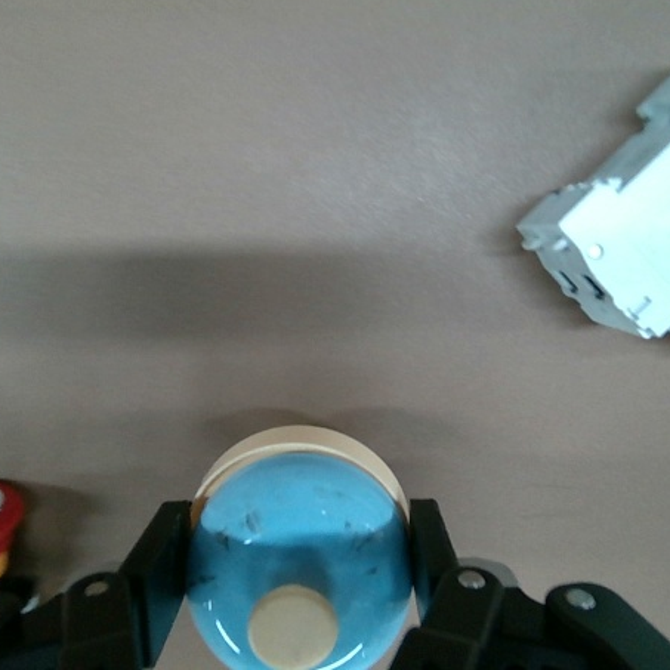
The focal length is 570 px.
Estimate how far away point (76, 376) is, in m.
0.19
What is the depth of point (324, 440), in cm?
15.4
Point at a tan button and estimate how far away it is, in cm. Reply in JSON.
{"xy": [292, 626], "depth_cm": 12.3}
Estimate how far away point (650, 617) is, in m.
0.20
